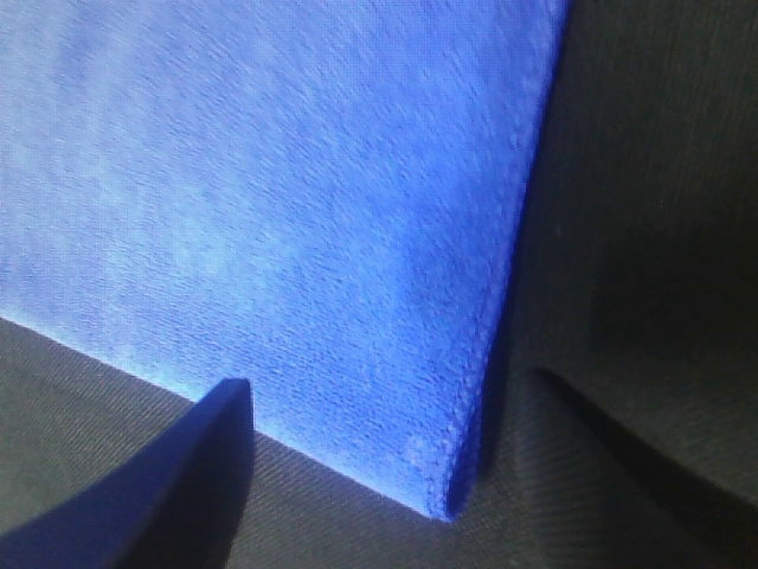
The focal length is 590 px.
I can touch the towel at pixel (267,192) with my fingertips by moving 32 mm left, 30 mm up and 70 mm forward.
